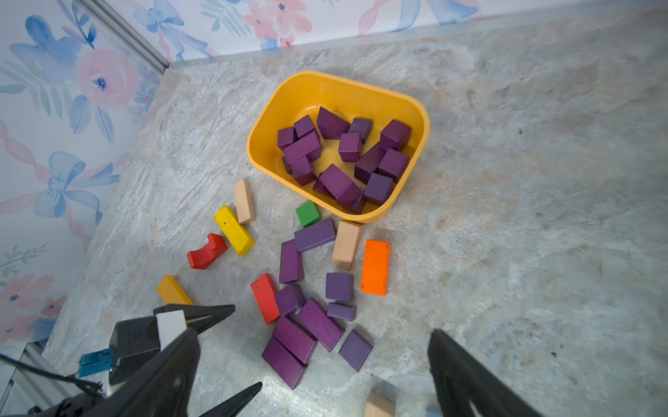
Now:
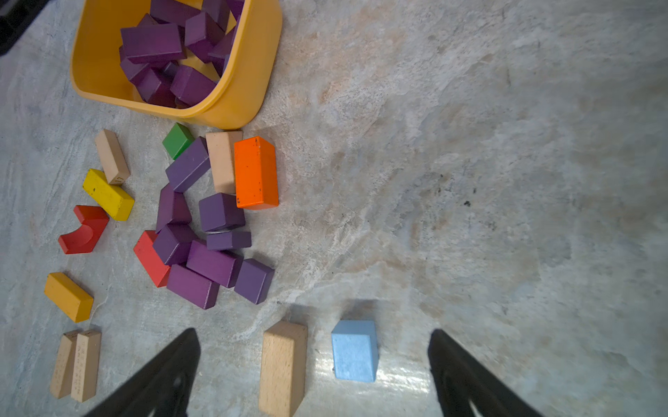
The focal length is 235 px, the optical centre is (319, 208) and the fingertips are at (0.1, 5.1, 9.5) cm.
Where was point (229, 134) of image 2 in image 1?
[360, 228]
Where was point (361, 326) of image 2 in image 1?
out of view
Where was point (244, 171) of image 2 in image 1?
[371, 265]
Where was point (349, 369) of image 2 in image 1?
out of view
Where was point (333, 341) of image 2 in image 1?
out of view
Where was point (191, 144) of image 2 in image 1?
[320, 220]
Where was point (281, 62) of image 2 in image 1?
[408, 184]
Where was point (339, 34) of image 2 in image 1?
[461, 182]
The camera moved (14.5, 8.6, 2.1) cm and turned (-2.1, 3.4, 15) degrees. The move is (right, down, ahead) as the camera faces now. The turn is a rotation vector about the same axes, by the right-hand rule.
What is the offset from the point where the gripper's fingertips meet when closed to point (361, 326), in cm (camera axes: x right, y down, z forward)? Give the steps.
Same point in image 1: out of view, so can't triangulate
Depth ≈ 19.9 cm
Right of the camera ≈ 3.6 cm
Down from the camera ≈ 9.4 cm
Offset = (right, down, depth) − fingertips = (3.6, 9.4, 19.9) − (0.1, 5.1, 9.5) = (3.5, 4.3, 10.4) cm
Is that point where the fingertips would close? no
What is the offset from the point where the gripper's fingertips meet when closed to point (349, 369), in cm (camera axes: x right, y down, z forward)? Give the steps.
Same point in image 1: out of view, so can't triangulate
Depth ≈ 18.5 cm
Right of the camera ≈ 2.4 cm
Down from the camera ≈ 11.9 cm
Offset = (right, down, depth) − fingertips = (2.4, 11.9, 18.5) − (0.1, 5.1, 9.5) = (2.3, 6.8, 9.0) cm
Is that point where the fingertips would close? no
